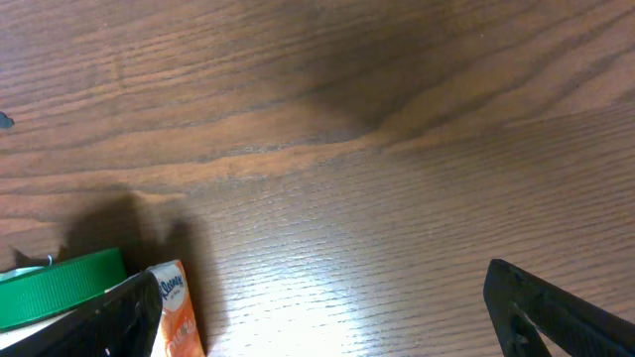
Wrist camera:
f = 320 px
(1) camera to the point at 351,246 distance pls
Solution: 21.2cm.
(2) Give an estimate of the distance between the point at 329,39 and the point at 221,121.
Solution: 9.1cm.
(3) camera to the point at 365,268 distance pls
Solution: 21.2cm.
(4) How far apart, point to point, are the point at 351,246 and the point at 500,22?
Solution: 17.1cm.
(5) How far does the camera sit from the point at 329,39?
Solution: 21.2cm.
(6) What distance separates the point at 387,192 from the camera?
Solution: 21.0cm.
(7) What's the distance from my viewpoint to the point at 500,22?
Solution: 20.1cm.
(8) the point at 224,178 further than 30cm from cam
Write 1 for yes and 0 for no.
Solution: 0
